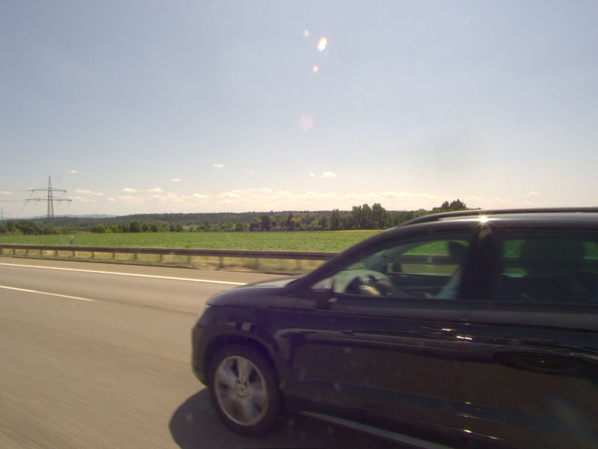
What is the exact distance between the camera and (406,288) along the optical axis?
273 cm

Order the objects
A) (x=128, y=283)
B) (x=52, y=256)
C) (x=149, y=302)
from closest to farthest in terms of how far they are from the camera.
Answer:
(x=149, y=302) < (x=128, y=283) < (x=52, y=256)

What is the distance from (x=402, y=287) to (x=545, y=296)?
53.1 inches

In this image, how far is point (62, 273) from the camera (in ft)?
44.7

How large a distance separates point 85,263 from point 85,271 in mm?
4358

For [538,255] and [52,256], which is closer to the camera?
[538,255]

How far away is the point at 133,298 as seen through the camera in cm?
841

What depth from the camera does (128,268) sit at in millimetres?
15965

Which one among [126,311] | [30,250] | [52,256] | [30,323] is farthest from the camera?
[30,250]

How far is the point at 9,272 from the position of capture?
13.9 meters

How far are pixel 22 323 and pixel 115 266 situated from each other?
38.5 ft

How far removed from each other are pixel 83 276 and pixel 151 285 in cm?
391

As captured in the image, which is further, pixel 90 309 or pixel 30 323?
pixel 90 309

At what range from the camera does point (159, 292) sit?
9274 millimetres

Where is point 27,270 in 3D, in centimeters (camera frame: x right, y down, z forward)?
(-1135, 184, 1486)

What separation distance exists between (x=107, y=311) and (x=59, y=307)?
1349 millimetres

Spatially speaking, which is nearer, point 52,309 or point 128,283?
point 52,309

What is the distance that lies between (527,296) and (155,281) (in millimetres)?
10565

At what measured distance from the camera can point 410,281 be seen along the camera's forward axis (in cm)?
318

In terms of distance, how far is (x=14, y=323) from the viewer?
5.94 metres

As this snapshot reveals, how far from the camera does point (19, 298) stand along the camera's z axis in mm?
8306

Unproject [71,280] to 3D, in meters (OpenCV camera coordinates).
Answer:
(-7.50, 1.76, 11.77)

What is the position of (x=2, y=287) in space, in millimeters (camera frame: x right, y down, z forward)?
(-8355, 1713, 9958)
